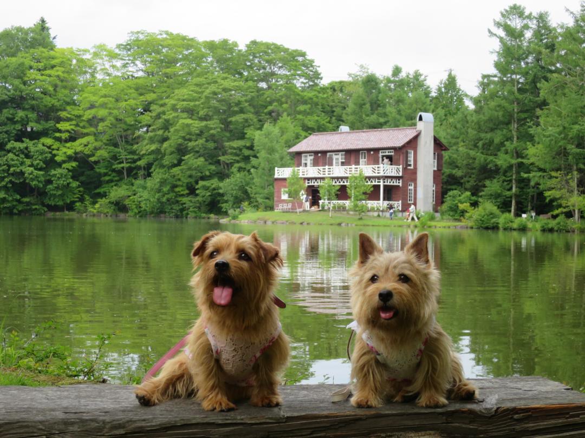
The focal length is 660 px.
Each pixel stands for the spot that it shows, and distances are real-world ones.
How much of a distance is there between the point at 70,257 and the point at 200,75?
1728 inches

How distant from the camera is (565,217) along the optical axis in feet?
133

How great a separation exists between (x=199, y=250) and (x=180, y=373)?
0.65 metres

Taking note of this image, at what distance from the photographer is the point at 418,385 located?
3115 mm

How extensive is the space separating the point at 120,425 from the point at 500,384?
1.94 metres

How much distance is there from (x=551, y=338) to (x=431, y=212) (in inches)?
1412

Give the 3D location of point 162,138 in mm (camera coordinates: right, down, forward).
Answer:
(-11480, -7118, 57969)

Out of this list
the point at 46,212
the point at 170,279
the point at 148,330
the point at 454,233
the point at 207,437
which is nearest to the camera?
the point at 207,437

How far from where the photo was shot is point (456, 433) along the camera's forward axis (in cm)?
296

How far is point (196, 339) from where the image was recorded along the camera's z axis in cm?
317

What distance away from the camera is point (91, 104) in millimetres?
60594

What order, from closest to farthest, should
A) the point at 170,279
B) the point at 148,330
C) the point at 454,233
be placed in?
the point at 148,330, the point at 170,279, the point at 454,233

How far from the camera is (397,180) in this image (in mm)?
49562

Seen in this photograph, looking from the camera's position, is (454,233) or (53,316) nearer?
(53,316)

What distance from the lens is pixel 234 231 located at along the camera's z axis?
33438 mm

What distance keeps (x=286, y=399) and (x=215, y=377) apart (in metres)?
0.36

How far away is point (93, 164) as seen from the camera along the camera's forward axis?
62094 millimetres

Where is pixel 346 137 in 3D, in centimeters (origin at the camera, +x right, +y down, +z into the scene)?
(440, -660, 5300)

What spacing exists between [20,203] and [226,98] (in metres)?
19.9

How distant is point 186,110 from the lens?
5700cm

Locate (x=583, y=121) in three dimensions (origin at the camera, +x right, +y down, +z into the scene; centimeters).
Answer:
(1585, -529, 3566)

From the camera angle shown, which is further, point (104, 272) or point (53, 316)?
point (104, 272)
